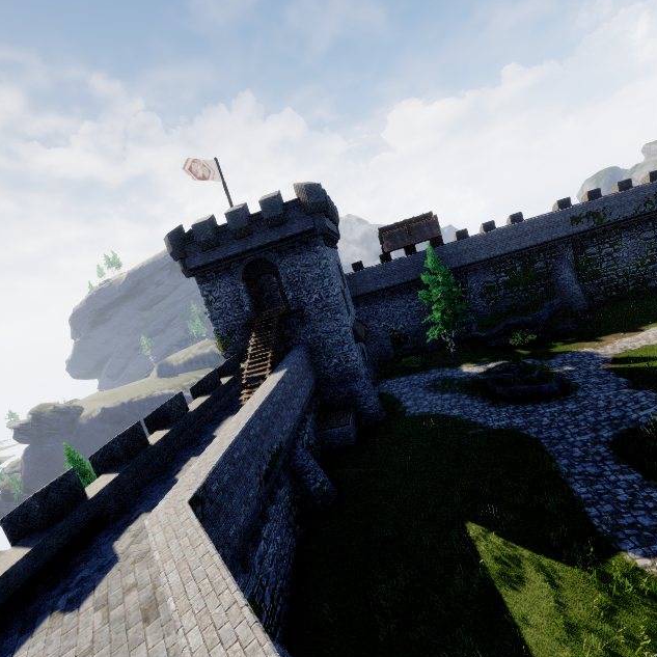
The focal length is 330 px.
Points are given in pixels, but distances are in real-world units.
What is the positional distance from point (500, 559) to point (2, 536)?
10092 centimetres

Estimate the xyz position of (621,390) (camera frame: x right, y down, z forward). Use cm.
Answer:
(1559, 332, 1768)

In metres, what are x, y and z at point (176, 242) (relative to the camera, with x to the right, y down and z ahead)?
(-10.66, -6.06, 23.36)

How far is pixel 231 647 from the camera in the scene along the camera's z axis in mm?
4523

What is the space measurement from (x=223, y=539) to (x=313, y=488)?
7794mm

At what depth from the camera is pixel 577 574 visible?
1036 centimetres

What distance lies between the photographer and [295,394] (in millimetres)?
18497

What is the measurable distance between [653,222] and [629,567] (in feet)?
119

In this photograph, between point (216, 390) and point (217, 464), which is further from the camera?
point (216, 390)

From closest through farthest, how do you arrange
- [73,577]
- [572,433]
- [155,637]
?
[155,637] < [73,577] < [572,433]

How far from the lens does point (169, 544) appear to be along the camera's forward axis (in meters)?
6.97

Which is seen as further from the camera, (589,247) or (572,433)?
(589,247)

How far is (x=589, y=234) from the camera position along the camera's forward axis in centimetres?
3295

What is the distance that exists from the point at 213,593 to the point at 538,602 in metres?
10.4

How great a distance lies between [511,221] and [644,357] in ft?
69.2

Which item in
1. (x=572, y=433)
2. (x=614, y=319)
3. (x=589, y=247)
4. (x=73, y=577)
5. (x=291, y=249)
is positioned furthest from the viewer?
(x=589, y=247)

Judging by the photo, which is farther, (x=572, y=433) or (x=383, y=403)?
(x=383, y=403)

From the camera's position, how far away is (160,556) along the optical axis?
21.9 ft

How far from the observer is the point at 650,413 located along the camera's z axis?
13.5 m

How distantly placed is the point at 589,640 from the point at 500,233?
32494mm

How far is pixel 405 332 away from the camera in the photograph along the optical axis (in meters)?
37.6

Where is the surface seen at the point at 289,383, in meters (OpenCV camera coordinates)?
(-2.15, 2.98, 18.01)

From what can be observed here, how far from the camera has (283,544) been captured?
44.8 ft
